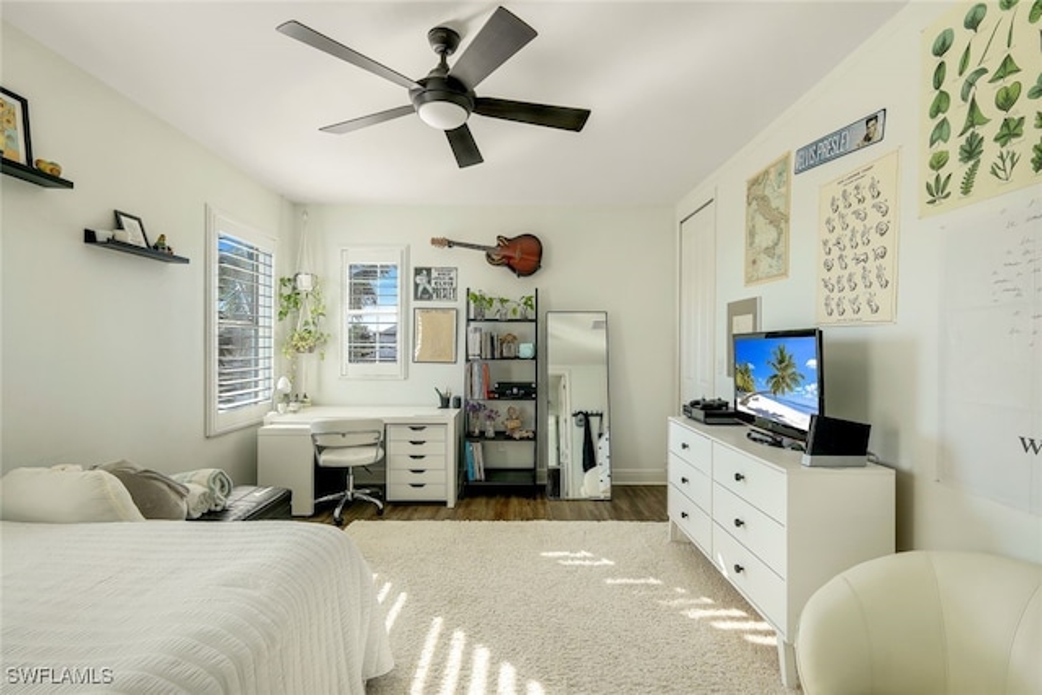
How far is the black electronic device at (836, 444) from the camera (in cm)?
171.5
